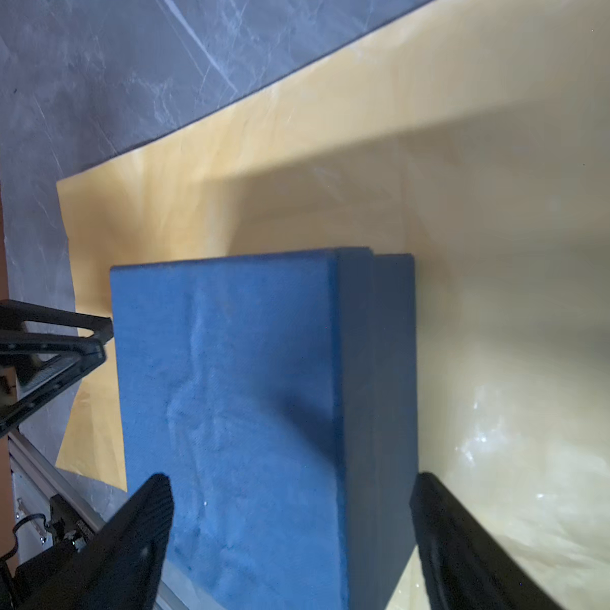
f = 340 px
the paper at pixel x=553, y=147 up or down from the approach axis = up
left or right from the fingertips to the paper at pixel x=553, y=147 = right
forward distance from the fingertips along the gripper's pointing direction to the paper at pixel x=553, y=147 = 7.1cm
